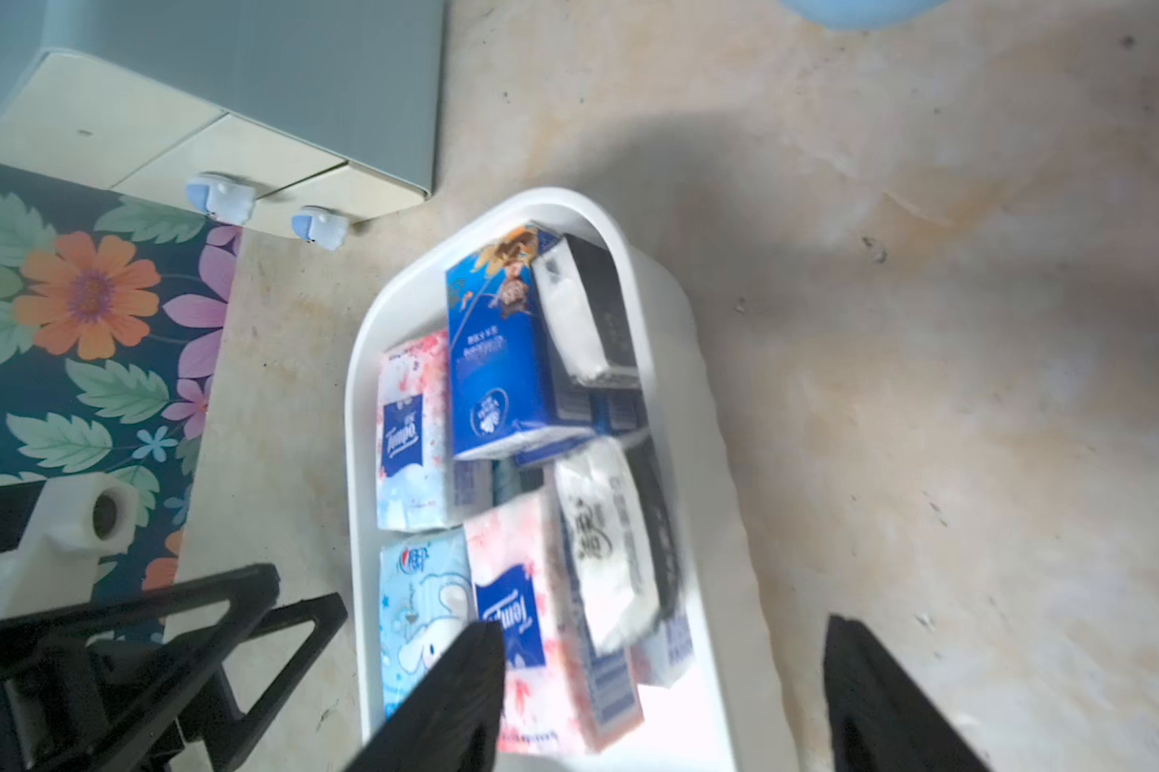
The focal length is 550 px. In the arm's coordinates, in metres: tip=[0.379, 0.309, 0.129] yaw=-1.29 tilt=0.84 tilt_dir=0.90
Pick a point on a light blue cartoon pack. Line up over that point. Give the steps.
Light blue cartoon pack: pixel (424, 567)
Going straight down, the gripper lands at: (822, 557)
Gap right in the picture ≈ -0.130 m
Gap up in the picture ≈ -0.007 m
Picture right, in the arm's axes = (cos(yaw), sin(yaw)) = (cos(-1.29), sin(-1.29)) = (0.277, -0.961)
Picture up, in the arm's axes = (-sin(yaw), cos(yaw)) = (0.961, 0.277)
Move = gap right × picture right + gap up × picture up = -0.130 × (0.277, -0.961) + (-0.007) × (0.961, 0.277) = (-0.043, 0.123) m
Goal = tip + move = (0.379, 0.309) + (-0.043, 0.123) = (0.336, 0.432) m
Length of the move = √((-0.043)² + 0.123²) = 0.130 m
Lined up before the move (within 0.02 m)? 0.130 ≥ 0.02, so no
